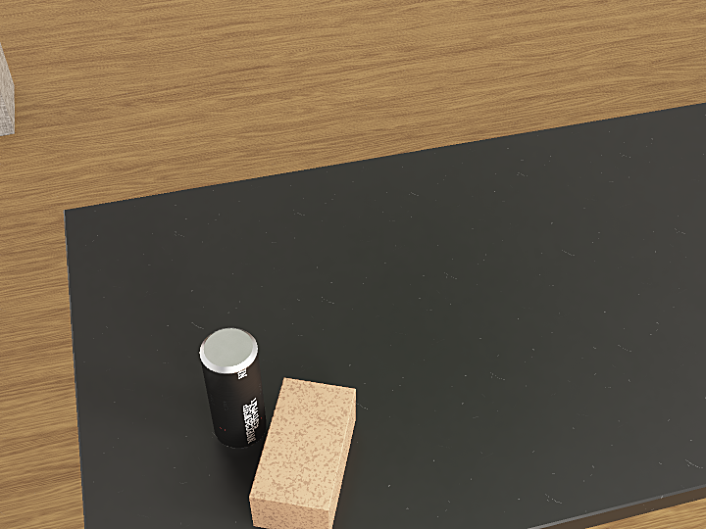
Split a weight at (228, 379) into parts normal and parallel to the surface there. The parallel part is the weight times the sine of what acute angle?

90°

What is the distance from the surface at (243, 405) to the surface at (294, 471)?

3.2 in

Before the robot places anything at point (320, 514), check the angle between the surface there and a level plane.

90°

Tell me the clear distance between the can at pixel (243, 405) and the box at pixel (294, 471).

0.6 in

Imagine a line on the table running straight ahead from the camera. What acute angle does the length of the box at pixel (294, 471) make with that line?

10°

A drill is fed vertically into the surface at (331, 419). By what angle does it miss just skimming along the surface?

90°

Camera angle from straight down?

43°

